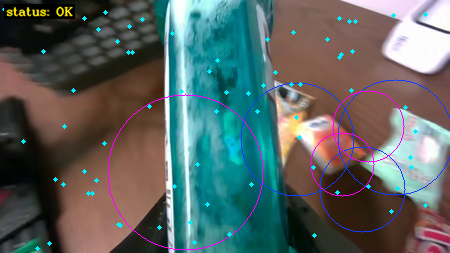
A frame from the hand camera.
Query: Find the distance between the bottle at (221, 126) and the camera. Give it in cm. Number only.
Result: 6.5
